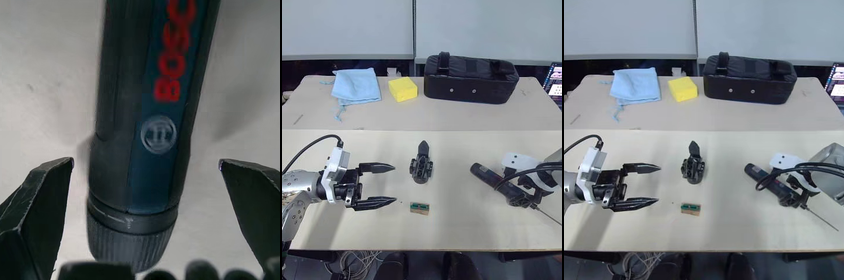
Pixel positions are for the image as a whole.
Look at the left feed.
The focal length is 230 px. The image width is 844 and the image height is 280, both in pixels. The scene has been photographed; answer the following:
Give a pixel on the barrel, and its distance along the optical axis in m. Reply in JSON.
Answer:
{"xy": [150, 117], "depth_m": 0.071}

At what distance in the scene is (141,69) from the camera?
68 millimetres

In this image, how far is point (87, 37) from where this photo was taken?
8.8cm

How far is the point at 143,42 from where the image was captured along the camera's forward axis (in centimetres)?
6.6

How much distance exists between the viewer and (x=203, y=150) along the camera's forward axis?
0.106 m

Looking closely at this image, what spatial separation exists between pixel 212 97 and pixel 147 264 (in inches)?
2.95

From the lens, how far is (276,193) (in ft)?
0.230

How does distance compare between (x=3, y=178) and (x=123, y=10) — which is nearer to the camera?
(x=123, y=10)

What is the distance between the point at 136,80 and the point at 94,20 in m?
0.036

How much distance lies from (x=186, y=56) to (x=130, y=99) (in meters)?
0.021

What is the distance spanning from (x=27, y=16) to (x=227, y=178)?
0.339 ft

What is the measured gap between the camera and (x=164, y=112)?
7.2 centimetres

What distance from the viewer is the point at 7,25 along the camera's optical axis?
0.283 ft

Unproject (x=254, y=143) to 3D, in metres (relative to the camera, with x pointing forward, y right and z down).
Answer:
(0.108, 0.054, 0.002)

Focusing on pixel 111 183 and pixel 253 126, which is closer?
pixel 111 183

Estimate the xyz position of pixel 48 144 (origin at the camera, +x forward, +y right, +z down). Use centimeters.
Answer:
(10.6, -4.3, 0.2)

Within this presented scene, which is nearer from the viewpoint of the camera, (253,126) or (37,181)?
(37,181)

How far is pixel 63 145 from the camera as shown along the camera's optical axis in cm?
10.6
